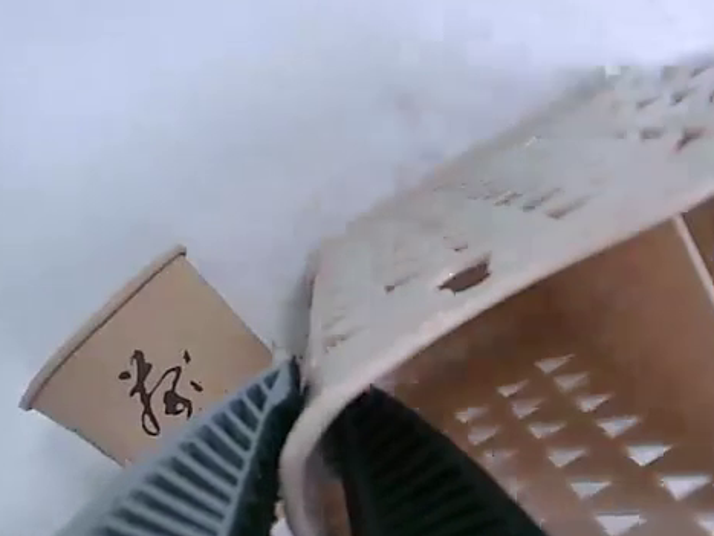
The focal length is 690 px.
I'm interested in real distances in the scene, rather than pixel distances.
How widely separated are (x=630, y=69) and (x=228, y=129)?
14.4 centimetres

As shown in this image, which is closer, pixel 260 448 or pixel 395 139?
pixel 260 448

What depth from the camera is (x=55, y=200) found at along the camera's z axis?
0.879 ft

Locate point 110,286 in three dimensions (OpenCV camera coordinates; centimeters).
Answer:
(-9.7, 0.7, 27.2)

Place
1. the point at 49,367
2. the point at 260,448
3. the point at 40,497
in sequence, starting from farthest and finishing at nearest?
the point at 40,497 → the point at 49,367 → the point at 260,448

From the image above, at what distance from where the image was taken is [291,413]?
121 millimetres

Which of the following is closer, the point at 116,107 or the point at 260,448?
the point at 260,448

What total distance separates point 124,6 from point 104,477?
18.2cm

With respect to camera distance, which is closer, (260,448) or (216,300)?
(260,448)

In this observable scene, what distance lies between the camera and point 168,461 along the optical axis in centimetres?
10.0

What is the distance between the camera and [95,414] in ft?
0.684

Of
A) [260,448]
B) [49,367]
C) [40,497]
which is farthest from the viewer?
[40,497]

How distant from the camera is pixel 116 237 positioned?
27.0 cm

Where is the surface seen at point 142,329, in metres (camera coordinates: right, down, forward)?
(-0.064, 0.018, 0.207)

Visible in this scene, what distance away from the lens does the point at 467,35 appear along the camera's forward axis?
24.5cm

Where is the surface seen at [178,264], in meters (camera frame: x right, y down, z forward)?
(-0.058, -0.001, 0.222)

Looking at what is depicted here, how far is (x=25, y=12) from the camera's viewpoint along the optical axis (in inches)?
9.77

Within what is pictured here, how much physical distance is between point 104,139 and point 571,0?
176 mm

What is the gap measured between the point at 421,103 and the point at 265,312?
9.8 cm

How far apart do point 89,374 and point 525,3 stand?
188 mm

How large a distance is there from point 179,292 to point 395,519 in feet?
0.455

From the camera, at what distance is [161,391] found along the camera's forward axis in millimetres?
208

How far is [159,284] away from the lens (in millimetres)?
212
